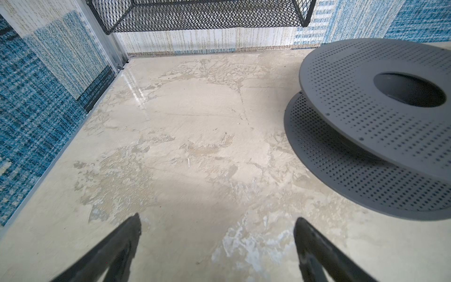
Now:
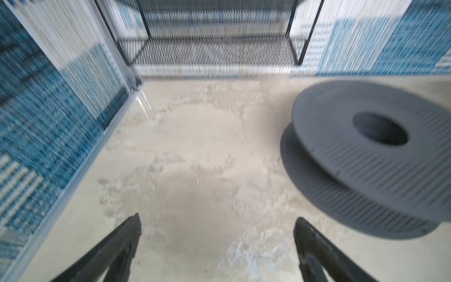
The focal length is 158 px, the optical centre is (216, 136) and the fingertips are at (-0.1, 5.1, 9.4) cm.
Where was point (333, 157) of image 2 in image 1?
[353, 122]
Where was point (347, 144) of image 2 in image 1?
[370, 107]
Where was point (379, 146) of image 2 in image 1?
[409, 108]
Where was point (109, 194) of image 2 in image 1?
[86, 179]
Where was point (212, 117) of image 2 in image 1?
[206, 92]
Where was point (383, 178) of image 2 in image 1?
[418, 143]
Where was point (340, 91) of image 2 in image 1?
[356, 51]
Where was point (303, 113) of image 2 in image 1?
[314, 75]
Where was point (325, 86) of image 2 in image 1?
[338, 46]
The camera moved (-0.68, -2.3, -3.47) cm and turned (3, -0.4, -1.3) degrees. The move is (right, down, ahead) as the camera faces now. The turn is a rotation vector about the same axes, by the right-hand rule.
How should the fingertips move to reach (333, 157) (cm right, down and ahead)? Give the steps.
Same point in image 1: (353, 122)
Lens distortion: small, but non-square pixels can throw off triangulation
Depth ≈ 17.0 cm
Right of the camera ≈ 12.6 cm
Down from the camera ≈ 2.1 cm
From the fingertips = (right, down, depth) − fingertips = (12.6, 2.1, 17.0) − (-0.1, 5.1, 9.4) = (12.7, -3.0, 7.6) cm
Between the fingers? no
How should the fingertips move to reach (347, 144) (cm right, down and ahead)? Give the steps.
Same point in image 1: (370, 107)
Lens distortion: small
Corrected for the turn = (370, 107) rotated by (-3, 0.4, 1.3) degrees = (372, 119)
Disparity in x = 372 − 347 = 25 px
Pixels from centre = 372 − 216 = 156 px
Depth = (focal length × move right − pixels from centre × move ahead) ÷ disparity = (158 × (-0.68) − 156 × (-3.47)) ÷ 25 = (-107.44 − (-541.32)) ÷ 25 = 433.88 ÷ 25 = 17.4 cm
Right of the camera = (x − centre x) × depth ÷ focal length = (347 − 216) × 17.4 ÷ 158 = 14.4 cm
Down from the camera = (y − centre y) × depth ÷ focal length = (144 − 136) × 17.4 ÷ 158 = 0.9 cm
From the fingertips = (right, down, depth) − fingertips = (14.4, 0.9, 17.4) − (-0.1, 5.1, 9.4) = (14.5, -4.2, 8.0) cm
Between the fingers? no
